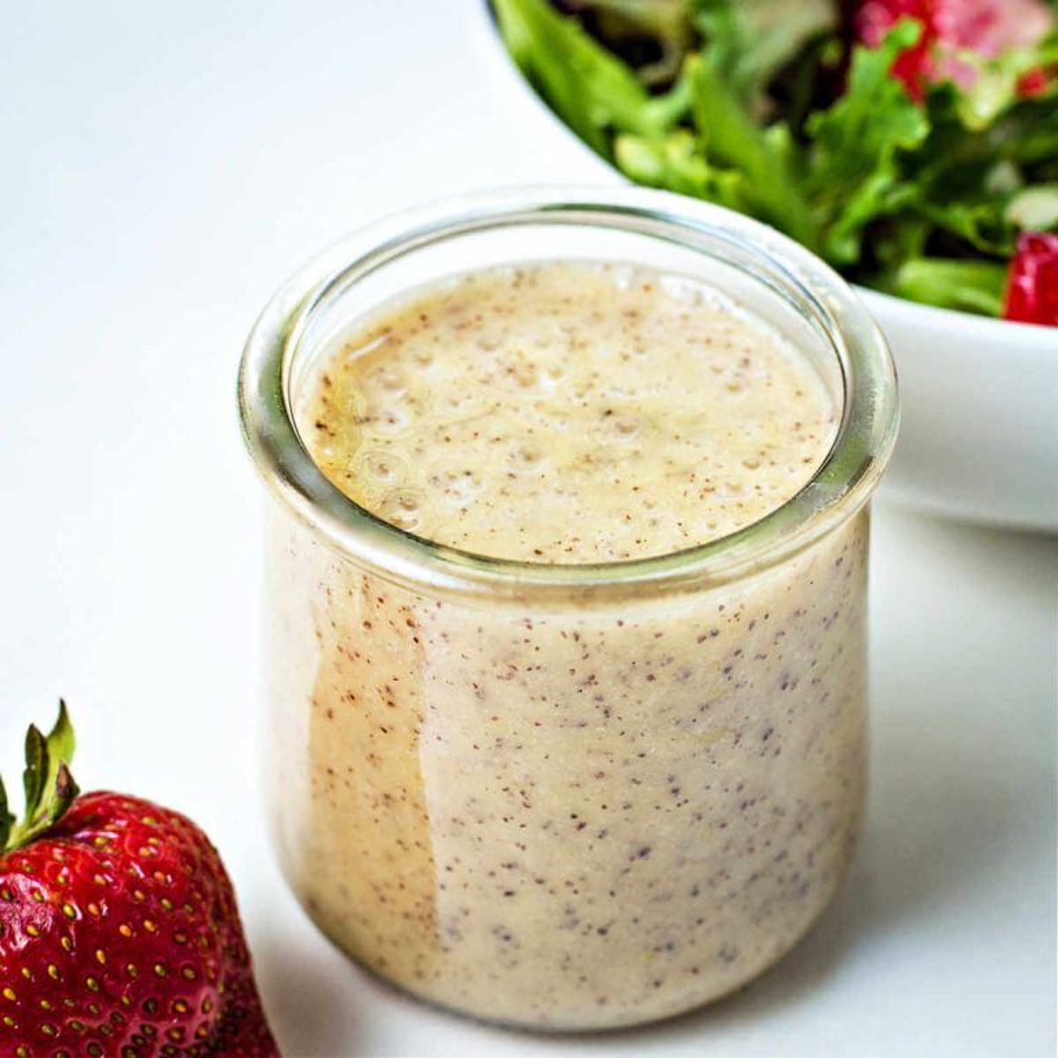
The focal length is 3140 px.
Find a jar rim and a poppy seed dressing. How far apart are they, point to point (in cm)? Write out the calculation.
Jar rim: at (597, 577), depth ~ 32.2 cm
Poppy seed dressing: at (571, 708), depth ~ 33.5 cm
Gap in the image plane ~ 1.4 cm
Depth gap = 33.5 - 32.2 = 1.3 cm
Total distance = sqrt(gap in the image plane**2 + depth gap**2) = sqrt(1.4**2 + 1.3**2) = 1.9 cm
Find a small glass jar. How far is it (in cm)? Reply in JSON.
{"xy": [564, 685], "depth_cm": 33.3}
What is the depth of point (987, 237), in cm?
45.1
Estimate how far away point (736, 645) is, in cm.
33.7
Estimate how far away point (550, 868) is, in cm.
34.9
